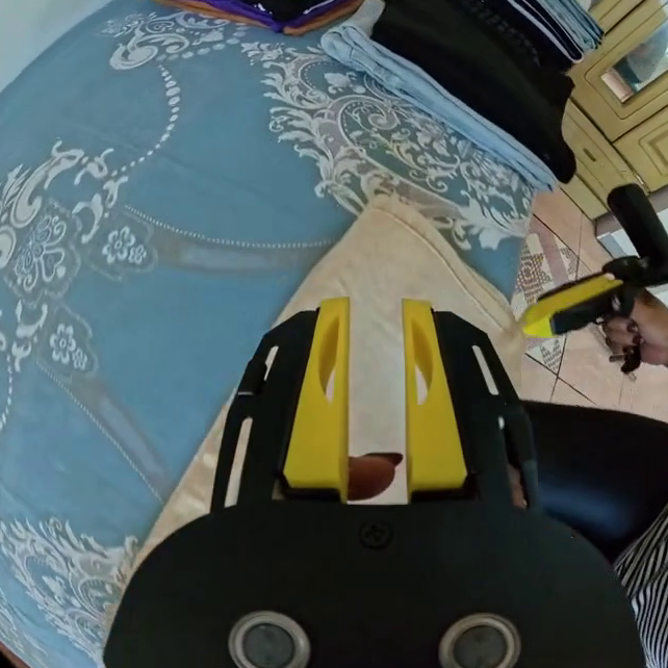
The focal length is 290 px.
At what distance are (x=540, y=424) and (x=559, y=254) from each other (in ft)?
4.302

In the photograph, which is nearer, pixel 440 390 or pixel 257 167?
pixel 440 390

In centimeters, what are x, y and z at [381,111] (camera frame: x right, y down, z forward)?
(5.7, -31.2, 33.5)

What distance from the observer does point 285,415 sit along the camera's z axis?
7.9cm

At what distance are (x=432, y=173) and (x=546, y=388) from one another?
115.8cm

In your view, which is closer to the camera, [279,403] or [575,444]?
[279,403]

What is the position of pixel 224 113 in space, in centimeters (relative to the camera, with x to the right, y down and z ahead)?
(-15.2, -27.5, 29.9)

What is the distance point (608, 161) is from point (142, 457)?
1930mm

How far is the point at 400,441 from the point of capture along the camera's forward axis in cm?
27.4

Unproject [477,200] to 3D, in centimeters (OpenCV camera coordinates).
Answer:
(19.0, -18.1, 33.6)

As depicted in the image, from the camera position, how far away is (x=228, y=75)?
0.306 meters

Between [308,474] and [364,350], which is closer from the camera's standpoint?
[308,474]

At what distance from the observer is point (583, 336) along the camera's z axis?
1.126 metres

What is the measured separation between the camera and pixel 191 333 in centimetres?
26.9

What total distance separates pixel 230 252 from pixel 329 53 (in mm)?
349

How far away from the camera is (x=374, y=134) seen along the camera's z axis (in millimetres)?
328

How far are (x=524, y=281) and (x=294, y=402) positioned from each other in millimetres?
1288

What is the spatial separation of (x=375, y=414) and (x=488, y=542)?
23.4cm

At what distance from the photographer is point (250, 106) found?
1.001 ft

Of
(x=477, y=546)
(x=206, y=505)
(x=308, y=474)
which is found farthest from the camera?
(x=206, y=505)

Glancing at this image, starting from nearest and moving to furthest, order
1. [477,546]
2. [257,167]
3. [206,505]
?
[477,546], [206,505], [257,167]

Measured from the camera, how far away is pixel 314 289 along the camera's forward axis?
0.286m

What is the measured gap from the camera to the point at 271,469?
6.8 centimetres
